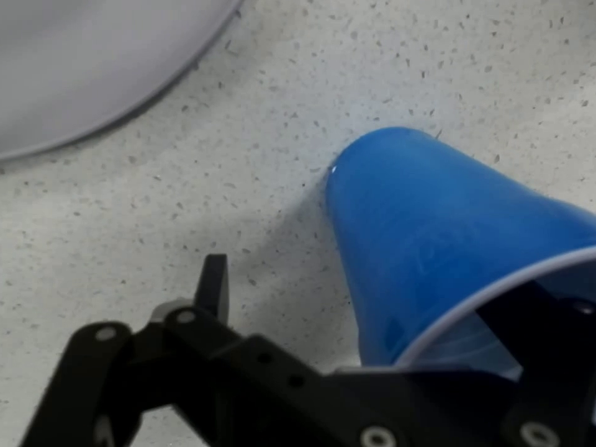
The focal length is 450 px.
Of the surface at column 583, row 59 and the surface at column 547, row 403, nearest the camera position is the surface at column 547, row 403.
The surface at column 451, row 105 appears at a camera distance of 20.4 cm.
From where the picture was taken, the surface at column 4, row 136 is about 15.3 cm away.
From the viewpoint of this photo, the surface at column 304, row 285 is 23.7 cm away.
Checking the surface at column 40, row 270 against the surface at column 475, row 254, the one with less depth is the surface at column 475, row 254.
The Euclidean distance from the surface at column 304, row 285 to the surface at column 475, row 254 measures 13.4 cm.
